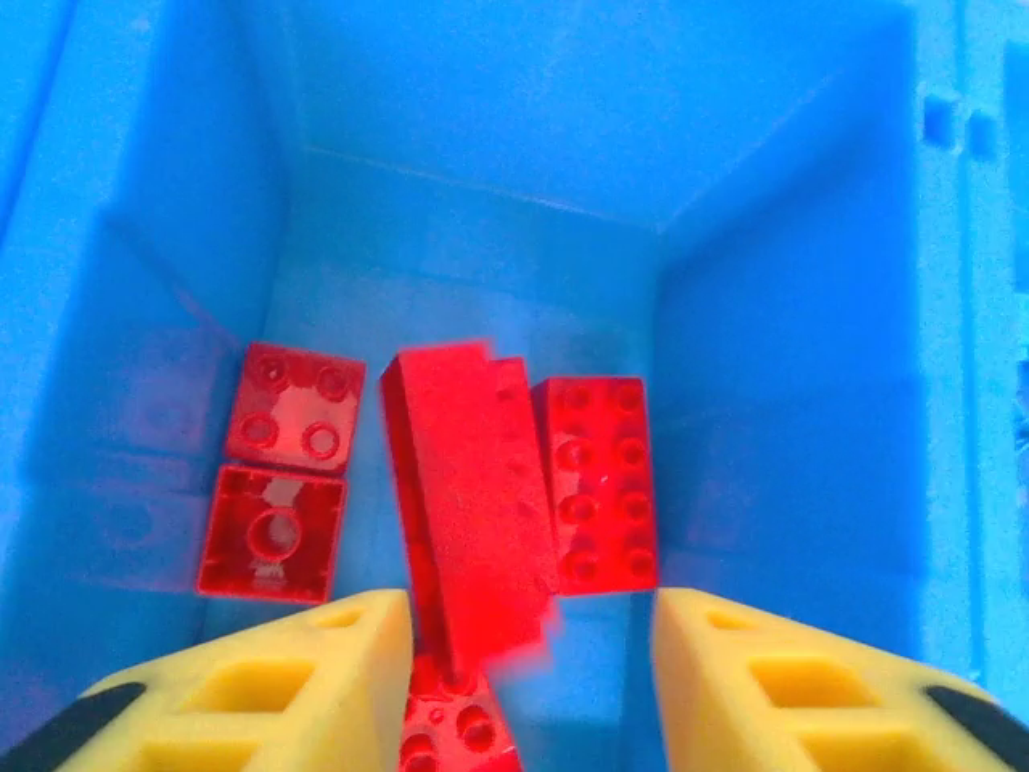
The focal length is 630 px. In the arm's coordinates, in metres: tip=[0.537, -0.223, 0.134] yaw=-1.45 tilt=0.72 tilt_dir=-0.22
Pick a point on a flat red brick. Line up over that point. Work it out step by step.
Flat red brick: at (597, 480)
Going straight down, the gripper lands at: (468, 594)
Error right in the picture ≈ 0.044 m
Error up in the picture ≈ 0.029 m
Picture right, in the arm's axes = (cos(yaw), sin(yaw)) = (cos(-1.45), sin(-1.45)) = (0.121, -0.993)
Picture up, in the arm's axes = (-sin(yaw), cos(yaw)) = (0.993, 0.121)
Move = error right × picture right + error up × picture up = 0.044 × (0.121, -0.993) + 0.029 × (0.993, 0.121) = (0.034, -0.040) m
Goal = tip + move = (0.537, -0.223) + (0.034, -0.040) = (0.571, -0.263) m
Length of the move = √(0.034² + (-0.040)²) = 0.052 m
Lined up to begin with (within 0.02 m)? 0.052 ≥ 0.02, so no
